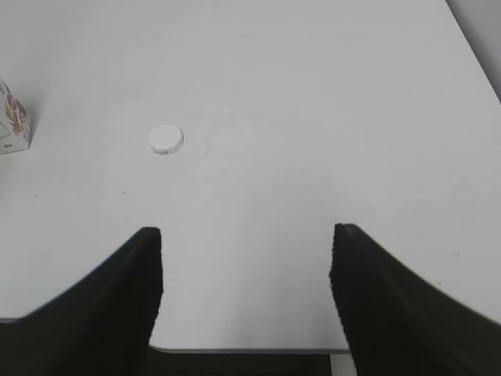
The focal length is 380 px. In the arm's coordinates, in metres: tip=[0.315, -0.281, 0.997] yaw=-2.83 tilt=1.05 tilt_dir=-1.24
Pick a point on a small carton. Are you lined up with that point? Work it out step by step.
Small carton: pixel (14, 119)
Spot straight below the gripper: (253, 371)
Gap right in the picture ≈ -0.251 m
Gap up in the picture ≈ 0.246 m
Picture right, in the arm's axes = (cos(yaw), sin(yaw)) = (cos(-2.83), sin(-2.83)) = (-0.952, -0.307)
Picture up, in the arm's axes = (-sin(yaw), cos(yaw)) = (0.307, -0.952)
Move = gap right × picture right + gap up × picture up = -0.251 × (-0.952, -0.307) + 0.246 × (0.307, -0.952) = (0.314, -0.157) m
Target = tip + move = (0.315, -0.281) + (0.314, -0.157) = (0.629, -0.438) m
Distance to move = √(0.314² + (-0.157)²) = 0.351 m
Lined up (within 0.02 m)? 0.351 ≥ 0.02, so no
